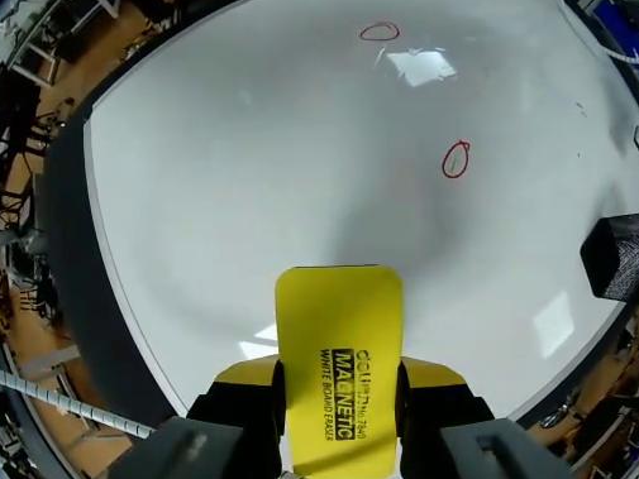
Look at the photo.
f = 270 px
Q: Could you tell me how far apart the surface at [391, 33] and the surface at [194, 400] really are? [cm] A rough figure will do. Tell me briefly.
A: Somewhere around 42 cm.
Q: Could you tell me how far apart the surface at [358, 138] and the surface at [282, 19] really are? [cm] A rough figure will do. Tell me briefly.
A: Somewhere around 18 cm.
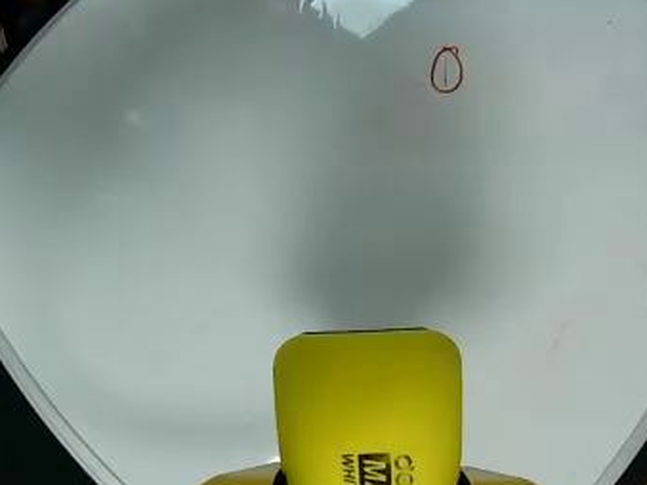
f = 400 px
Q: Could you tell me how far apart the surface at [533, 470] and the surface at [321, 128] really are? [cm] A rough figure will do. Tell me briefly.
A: Somewhere around 24 cm.
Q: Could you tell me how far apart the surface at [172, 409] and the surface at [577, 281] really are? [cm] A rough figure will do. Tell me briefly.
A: Somewhere around 25 cm.
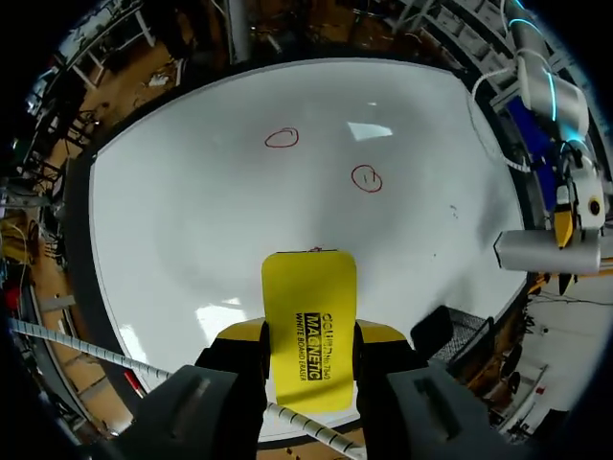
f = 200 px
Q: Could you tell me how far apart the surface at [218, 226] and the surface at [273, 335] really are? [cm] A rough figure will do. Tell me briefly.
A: Somewhere around 17 cm.
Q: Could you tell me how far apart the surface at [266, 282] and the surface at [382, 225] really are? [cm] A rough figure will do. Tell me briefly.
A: Somewhere around 19 cm.
